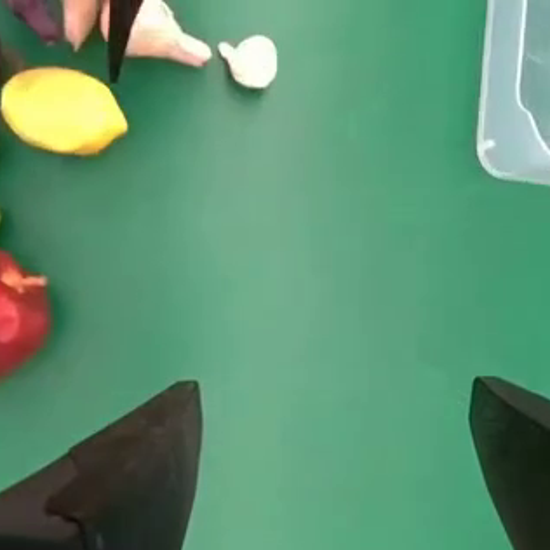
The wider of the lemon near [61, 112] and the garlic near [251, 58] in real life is the lemon.
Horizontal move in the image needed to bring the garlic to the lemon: left.
